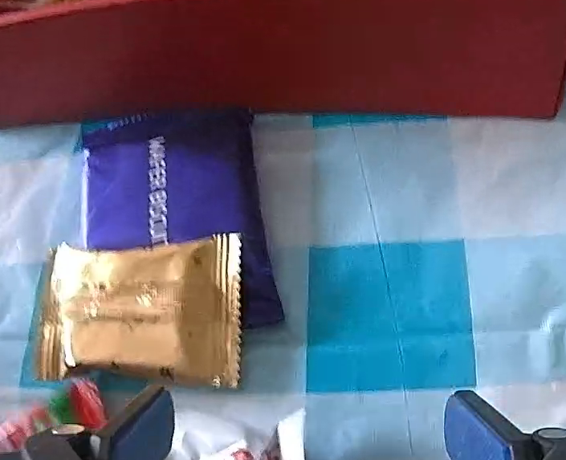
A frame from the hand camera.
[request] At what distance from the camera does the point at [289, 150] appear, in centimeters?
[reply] 24.3 cm.
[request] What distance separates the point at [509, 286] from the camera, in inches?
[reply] 7.8 in.
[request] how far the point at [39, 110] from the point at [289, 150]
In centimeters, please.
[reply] 12.7 cm.
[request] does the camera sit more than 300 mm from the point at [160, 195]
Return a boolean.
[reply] False
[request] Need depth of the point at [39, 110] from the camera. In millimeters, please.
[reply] 272 mm.
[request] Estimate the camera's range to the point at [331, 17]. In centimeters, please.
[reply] 20.2 cm.
